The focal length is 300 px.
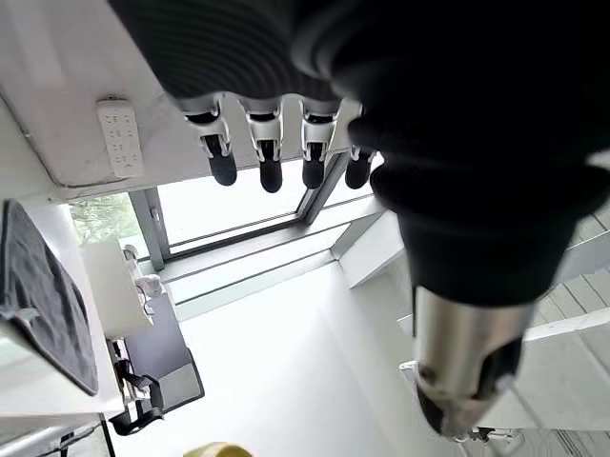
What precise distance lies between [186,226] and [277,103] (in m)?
2.06

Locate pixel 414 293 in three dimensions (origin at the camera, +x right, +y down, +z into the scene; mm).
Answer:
(25, 12, 74)

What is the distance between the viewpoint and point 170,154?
2.643 feet

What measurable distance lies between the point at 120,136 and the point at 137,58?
177 mm

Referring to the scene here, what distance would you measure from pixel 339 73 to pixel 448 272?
0.05 meters

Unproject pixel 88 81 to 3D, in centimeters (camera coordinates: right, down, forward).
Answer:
(-42.2, -31.2, 56.6)

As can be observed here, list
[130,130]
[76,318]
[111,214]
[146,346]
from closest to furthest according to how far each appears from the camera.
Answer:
[76,318]
[130,130]
[146,346]
[111,214]

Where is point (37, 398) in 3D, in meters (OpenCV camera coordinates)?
(-0.286, 0.161, 0.310)

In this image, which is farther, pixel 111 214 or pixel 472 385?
pixel 111 214

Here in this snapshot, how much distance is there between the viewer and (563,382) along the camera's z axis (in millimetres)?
1334

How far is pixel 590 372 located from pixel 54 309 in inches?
70.38

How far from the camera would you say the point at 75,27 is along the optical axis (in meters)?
0.48

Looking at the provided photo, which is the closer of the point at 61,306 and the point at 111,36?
the point at 61,306

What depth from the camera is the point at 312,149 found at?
0.521ft

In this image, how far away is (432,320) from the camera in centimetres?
7.1

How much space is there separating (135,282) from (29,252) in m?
0.51

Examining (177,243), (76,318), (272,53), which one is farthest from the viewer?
(177,243)

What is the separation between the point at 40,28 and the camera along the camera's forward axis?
462mm

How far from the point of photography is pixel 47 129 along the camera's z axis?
1.984 ft

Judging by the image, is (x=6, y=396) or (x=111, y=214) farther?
(x=111, y=214)

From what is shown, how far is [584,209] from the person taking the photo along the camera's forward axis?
5.1 cm

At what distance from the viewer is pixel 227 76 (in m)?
0.08

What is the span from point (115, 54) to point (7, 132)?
0.23 metres
